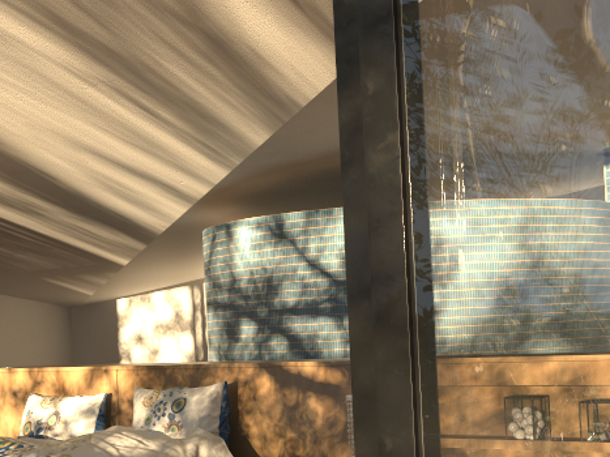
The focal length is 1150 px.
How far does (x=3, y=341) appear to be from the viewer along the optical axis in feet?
35.6

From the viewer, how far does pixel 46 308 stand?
11298mm

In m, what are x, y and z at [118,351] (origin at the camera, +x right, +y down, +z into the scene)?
(-1.81, 1.20, 11.11)

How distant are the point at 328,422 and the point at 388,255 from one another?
3691 mm

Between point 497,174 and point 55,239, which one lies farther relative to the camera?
point 55,239

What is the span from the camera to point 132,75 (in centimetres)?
465

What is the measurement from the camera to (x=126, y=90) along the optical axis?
15.9ft

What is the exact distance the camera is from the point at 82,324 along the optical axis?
37.5ft

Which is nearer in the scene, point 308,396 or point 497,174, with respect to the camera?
point 497,174

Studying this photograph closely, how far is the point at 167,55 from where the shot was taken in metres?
4.41

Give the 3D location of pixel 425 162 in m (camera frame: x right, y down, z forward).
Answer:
(0.13, -0.07, 1.28)

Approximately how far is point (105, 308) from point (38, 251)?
2.76 m

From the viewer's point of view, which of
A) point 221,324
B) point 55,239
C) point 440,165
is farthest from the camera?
point 55,239

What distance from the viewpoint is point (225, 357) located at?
6499 millimetres

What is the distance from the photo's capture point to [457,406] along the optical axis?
125 cm

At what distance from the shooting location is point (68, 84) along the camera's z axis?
15.7 ft

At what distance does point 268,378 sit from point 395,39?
154 inches

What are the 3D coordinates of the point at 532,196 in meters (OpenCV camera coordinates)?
(0.23, -0.03, 1.20)

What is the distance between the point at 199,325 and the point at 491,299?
936 cm

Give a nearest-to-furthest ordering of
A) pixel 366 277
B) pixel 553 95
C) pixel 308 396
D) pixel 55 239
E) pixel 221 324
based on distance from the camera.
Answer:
pixel 553 95
pixel 366 277
pixel 308 396
pixel 221 324
pixel 55 239

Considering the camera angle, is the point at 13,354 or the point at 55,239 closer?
the point at 55,239

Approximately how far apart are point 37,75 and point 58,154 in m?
1.21

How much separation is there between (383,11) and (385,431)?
47cm
